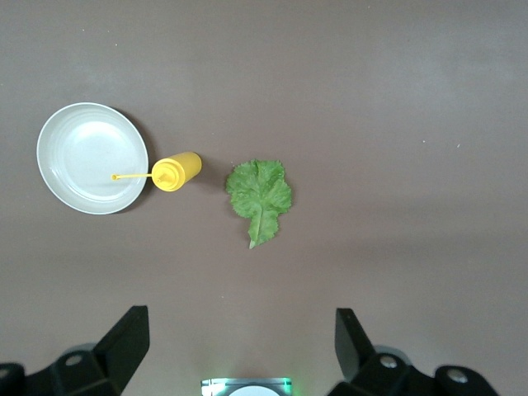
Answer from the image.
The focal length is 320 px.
Q1. Compute the position of the leaf relative to the camera in cm. Axis convention: x right, y down, z forward.
A1. (-1.2, -1.4, 58.3)

